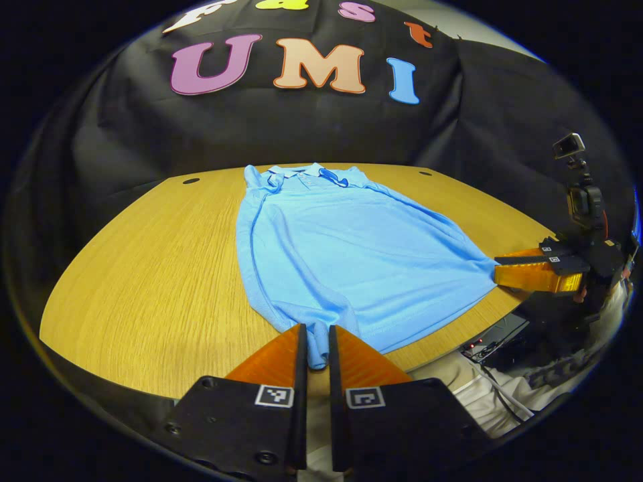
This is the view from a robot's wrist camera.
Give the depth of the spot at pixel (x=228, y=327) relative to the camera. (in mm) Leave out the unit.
152
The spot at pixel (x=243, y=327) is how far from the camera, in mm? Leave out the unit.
154
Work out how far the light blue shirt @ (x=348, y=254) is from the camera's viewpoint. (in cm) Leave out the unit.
24.4
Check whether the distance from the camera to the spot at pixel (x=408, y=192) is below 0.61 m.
yes
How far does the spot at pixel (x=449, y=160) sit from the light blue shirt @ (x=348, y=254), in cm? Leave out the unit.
87.7
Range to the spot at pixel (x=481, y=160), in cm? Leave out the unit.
61.3
